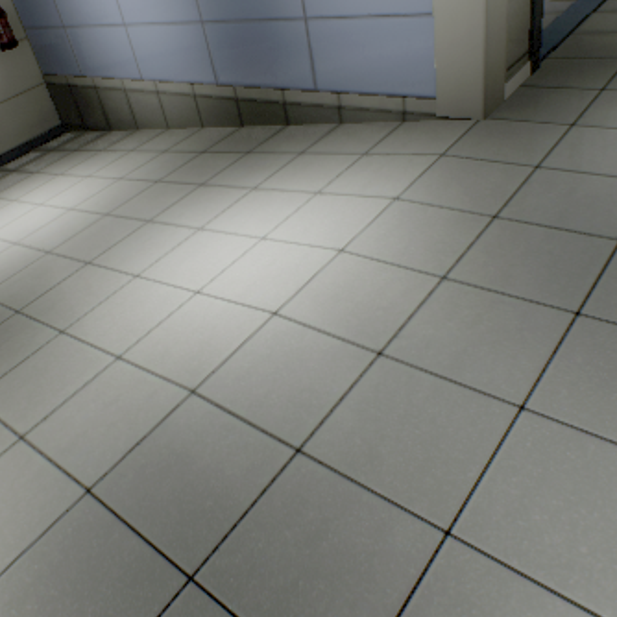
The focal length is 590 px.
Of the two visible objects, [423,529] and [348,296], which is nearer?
[423,529]

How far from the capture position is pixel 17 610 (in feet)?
5.40

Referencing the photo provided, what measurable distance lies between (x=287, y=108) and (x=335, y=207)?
164 centimetres

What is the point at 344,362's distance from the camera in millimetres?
2217

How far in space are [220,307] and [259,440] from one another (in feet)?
2.67

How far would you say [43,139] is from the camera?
21.0 ft

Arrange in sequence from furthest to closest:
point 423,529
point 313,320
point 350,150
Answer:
point 350,150, point 313,320, point 423,529

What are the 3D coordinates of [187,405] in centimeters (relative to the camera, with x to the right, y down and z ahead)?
(-46, 35, 216)

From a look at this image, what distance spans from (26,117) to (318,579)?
6.28 meters

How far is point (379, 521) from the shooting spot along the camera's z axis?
1.73 m

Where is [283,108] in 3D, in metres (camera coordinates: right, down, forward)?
(-0.21, -1.54, 4.44)

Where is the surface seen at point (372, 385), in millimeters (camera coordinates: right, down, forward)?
(206, 258, 2118)

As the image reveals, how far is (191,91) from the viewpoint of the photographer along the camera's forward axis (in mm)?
4924

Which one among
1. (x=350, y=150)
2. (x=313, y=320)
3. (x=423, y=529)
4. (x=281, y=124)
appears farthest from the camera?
(x=281, y=124)

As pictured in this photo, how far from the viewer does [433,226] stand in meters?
2.82

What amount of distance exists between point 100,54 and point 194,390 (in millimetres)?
4503

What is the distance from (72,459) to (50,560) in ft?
1.28

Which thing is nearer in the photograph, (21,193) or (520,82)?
(520,82)

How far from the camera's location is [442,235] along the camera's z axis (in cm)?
275

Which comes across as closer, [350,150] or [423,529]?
[423,529]

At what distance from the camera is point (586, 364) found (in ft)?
6.77

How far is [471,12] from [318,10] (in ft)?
3.40

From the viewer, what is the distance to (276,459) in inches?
76.0
